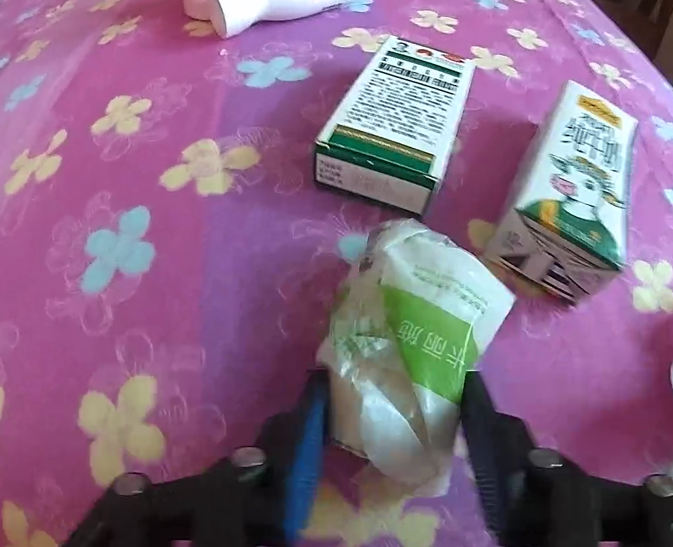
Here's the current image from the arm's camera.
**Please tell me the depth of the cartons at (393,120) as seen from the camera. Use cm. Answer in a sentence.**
Seen from the camera, the cartons at (393,120) lies at a depth of 15.8 cm.

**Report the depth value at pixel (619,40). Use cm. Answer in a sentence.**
In camera coordinates, pixel (619,40) has a depth of 32.2 cm.

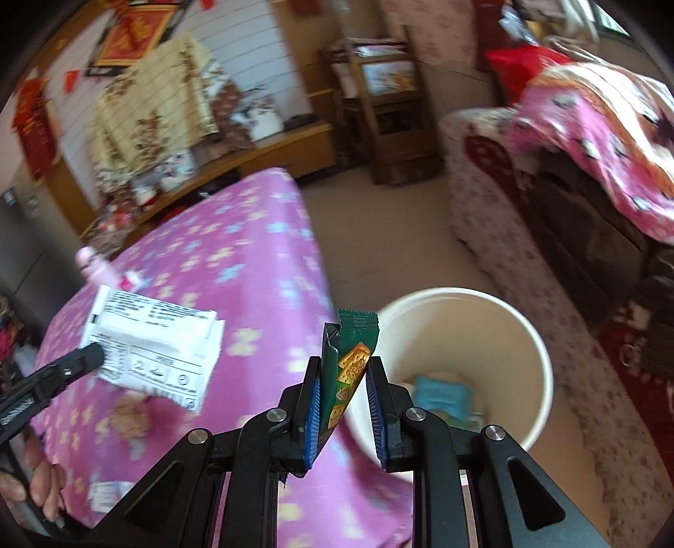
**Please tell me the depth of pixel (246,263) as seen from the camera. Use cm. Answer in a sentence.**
Seen from the camera, pixel (246,263) lies at a depth of 38.8 cm.

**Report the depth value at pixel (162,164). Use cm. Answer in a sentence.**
In camera coordinates, pixel (162,164) has a depth of 120.1 cm.

